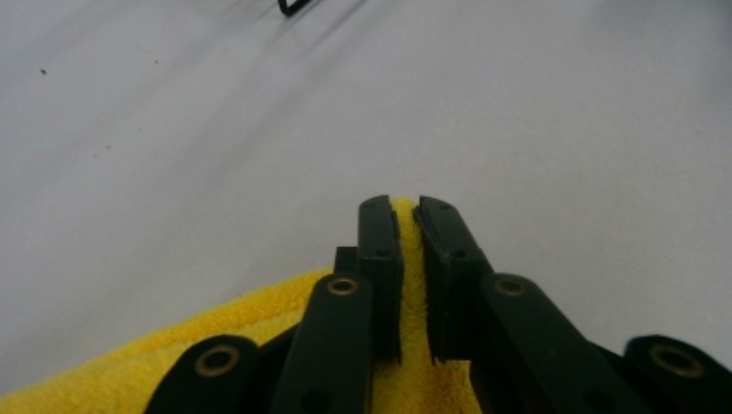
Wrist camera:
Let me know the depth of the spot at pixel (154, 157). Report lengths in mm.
About 166 mm.
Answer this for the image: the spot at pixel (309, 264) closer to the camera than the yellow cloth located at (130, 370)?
No.
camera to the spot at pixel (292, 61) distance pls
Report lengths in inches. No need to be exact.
About 8 in.
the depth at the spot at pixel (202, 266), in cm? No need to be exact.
About 14 cm.
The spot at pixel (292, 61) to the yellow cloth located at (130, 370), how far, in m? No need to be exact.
About 0.16 m.
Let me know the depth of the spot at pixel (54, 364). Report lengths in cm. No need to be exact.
About 13 cm.
